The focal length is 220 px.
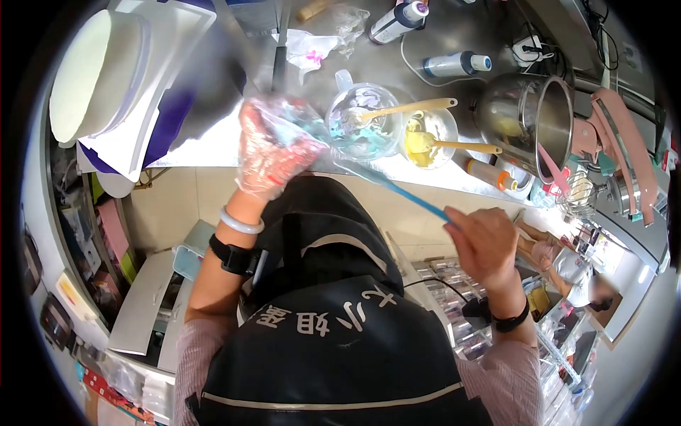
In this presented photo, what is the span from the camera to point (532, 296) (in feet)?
5.34

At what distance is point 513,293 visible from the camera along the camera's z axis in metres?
0.21

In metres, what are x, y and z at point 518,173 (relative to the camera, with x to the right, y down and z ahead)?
(0.510, -0.139, 0.522)

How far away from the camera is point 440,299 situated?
1.39m

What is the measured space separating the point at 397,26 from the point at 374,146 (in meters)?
0.21

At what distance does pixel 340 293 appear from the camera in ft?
0.76

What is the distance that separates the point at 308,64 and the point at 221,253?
1.030ft

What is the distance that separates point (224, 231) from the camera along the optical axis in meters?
0.25

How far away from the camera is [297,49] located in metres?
0.25

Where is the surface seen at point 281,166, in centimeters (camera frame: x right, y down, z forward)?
(-7.7, -5.6, 22.3)

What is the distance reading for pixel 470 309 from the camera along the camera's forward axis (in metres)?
0.29

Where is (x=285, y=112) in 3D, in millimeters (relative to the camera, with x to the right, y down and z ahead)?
(-74, -115, 210)

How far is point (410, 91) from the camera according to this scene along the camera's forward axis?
371 mm

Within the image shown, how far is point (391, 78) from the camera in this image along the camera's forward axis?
351mm
